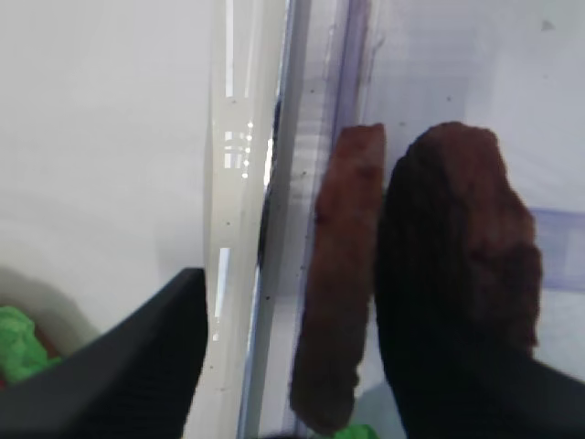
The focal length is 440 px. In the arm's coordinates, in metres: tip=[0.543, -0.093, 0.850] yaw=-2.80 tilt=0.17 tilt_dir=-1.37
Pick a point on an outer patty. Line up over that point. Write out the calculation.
Outer patty: at (457, 248)
Going straight down, the gripper lands at: (293, 297)
Error right in the image ~ 0.035 m
Error up in the image ~ 0.020 m
Image right, in the arm's axes = (cos(yaw), sin(yaw)) = (cos(-2.80), sin(-2.80)) = (-0.942, -0.335)
Image up, in the arm's axes = (-sin(yaw), cos(yaw)) = (0.335, -0.942)
Move = error right * image right + error up * image up = 0.035 * (-0.942, -0.335) + 0.020 * (0.335, -0.942) = (-0.026, -0.031) m
Target = tip + move = (0.543, -0.093) + (-0.026, -0.031) = (0.517, -0.124) m
Distance to move = sqrt((-0.026)**2 + (-0.031)**2) = 0.040 m
Lined up already (within 0.02 m)? 0.040 >= 0.02, so no
